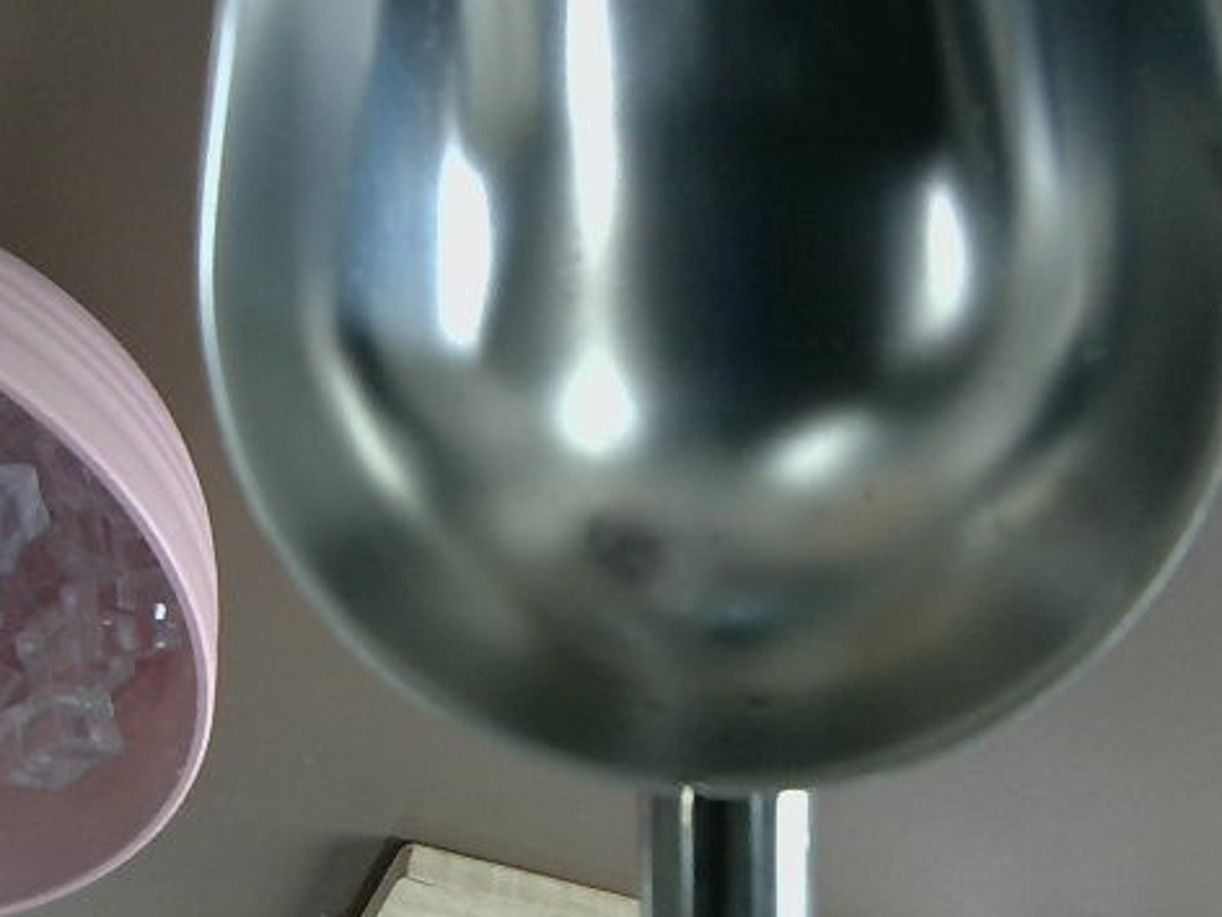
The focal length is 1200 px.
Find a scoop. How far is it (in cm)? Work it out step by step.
Location: (728, 268)
Endpoints: (249, 489), (1207, 489)
Size in the image = 1207 − 249 = 958 px
Physical size ≈ 11.9 cm
Depth = focal length × physical size ÷ size in the image = 1200 × 11.9 ÷ 958 = 14.9 cm
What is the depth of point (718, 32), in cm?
14.0
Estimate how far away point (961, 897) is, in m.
0.48
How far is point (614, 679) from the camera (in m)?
0.12
